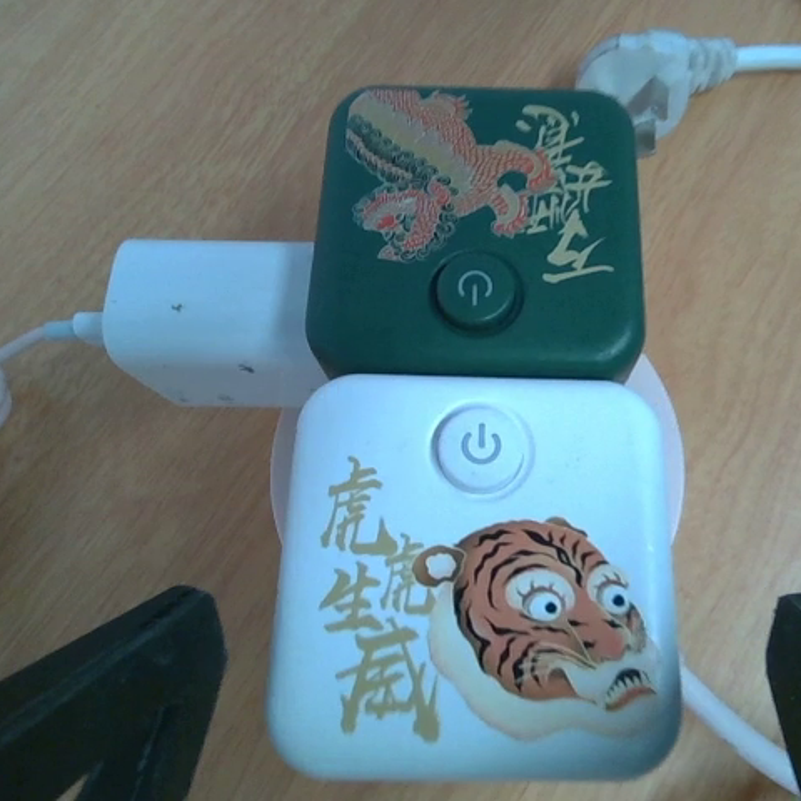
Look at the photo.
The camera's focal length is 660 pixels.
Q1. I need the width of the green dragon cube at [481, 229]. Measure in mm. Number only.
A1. 54

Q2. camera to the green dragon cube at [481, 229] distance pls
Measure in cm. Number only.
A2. 10.9

